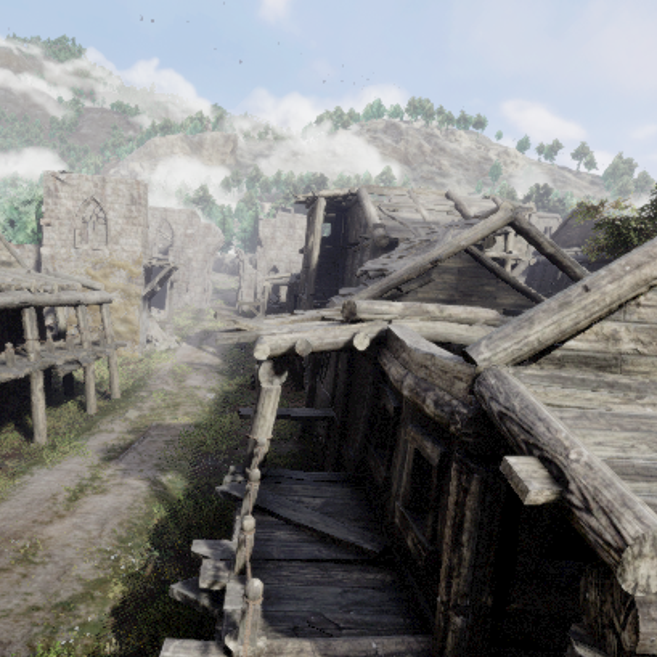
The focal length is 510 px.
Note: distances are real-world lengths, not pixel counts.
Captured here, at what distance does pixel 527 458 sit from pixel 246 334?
704cm

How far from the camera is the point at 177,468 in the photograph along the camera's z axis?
15239 mm

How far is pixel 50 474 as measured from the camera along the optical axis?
13.5m

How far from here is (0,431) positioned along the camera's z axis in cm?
1764

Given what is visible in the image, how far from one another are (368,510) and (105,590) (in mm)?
5037

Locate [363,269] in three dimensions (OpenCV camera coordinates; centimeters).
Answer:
(115, -205, 1822)

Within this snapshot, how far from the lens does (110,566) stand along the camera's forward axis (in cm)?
967

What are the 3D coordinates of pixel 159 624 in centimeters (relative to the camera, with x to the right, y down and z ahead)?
(-279, 486, 806)

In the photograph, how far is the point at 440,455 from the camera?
19.2 feet

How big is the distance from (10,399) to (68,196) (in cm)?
1680

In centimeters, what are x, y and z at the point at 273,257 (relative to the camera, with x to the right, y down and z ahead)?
(-633, -786, 5752)

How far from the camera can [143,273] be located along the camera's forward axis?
3358 cm

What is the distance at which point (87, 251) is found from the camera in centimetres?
3127

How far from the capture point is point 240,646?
5.17m

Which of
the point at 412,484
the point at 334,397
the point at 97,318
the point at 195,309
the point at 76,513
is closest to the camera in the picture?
the point at 412,484

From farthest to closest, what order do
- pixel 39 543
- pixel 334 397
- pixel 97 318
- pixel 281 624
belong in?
pixel 97 318 > pixel 334 397 > pixel 39 543 > pixel 281 624

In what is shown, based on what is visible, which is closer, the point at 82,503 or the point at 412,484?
the point at 412,484

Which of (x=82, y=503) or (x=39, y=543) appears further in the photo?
(x=82, y=503)

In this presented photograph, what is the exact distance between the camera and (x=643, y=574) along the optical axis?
322 cm

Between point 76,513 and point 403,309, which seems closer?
point 403,309

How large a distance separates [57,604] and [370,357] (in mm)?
7167

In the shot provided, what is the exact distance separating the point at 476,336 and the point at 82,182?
29041 mm

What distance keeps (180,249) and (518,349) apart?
53925 millimetres
